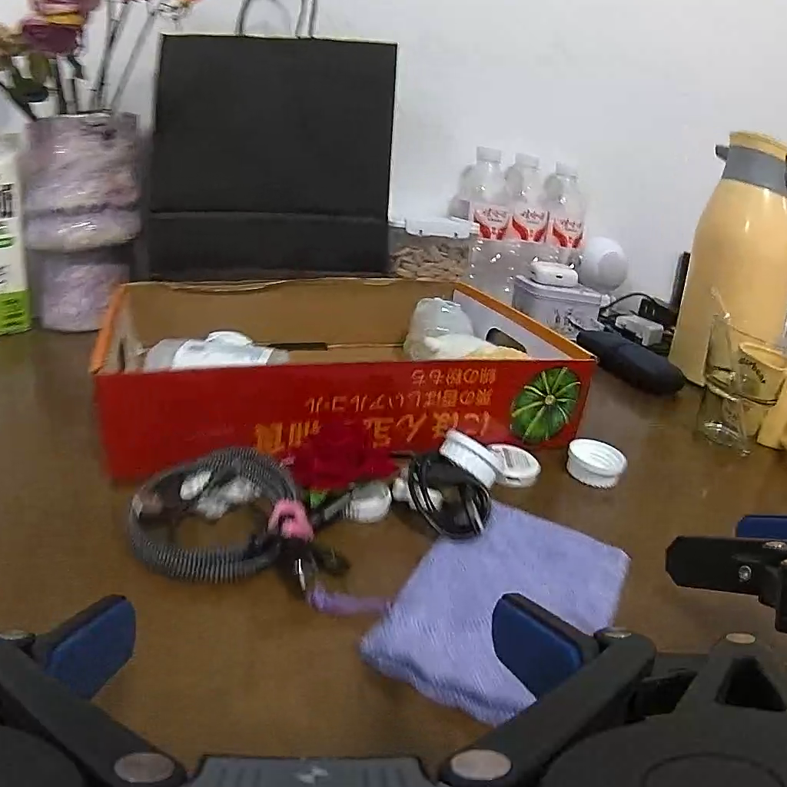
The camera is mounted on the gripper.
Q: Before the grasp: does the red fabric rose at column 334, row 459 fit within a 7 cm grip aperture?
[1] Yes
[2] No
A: 1
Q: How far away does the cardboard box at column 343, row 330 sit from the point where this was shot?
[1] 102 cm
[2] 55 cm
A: 2
